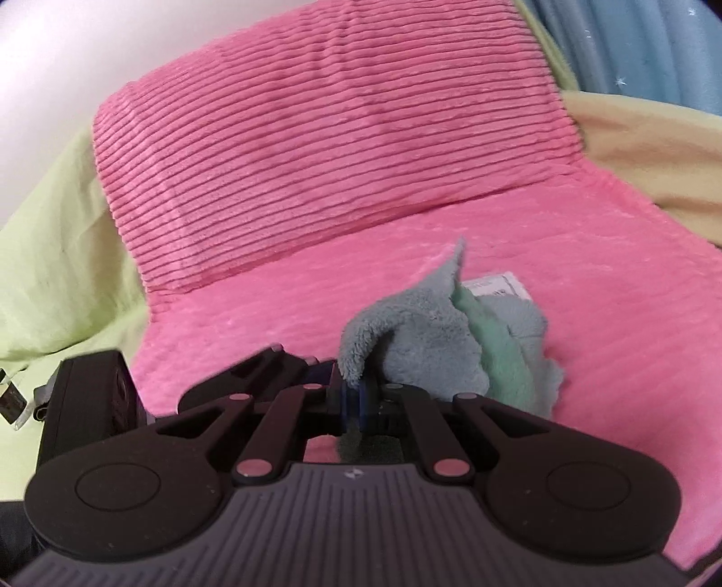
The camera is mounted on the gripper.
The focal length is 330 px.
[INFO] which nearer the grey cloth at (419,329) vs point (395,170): grey cloth at (419,329)
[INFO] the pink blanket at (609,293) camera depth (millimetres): 242
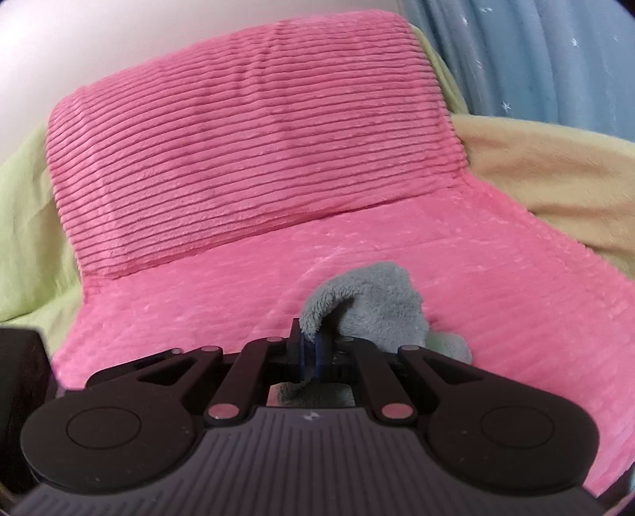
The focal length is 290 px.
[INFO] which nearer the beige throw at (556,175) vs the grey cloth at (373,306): grey cloth
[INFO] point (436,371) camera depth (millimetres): 78
